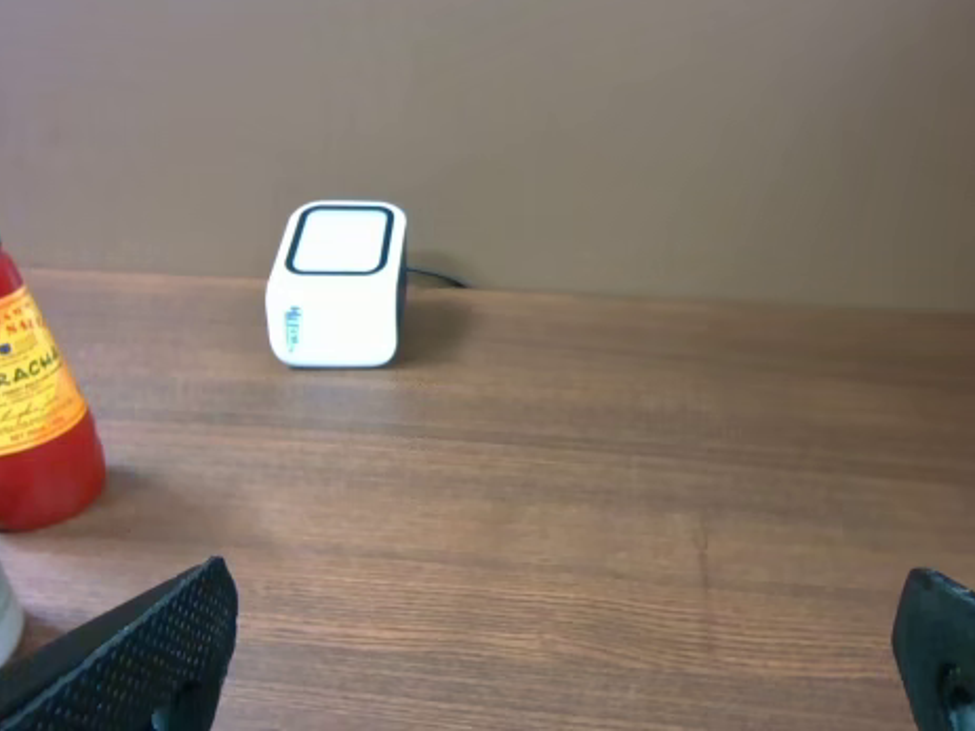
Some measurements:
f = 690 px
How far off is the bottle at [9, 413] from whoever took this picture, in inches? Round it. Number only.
12
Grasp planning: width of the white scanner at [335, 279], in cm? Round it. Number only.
9
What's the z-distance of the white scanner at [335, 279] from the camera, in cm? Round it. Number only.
48
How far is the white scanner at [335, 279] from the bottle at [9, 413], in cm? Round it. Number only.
21
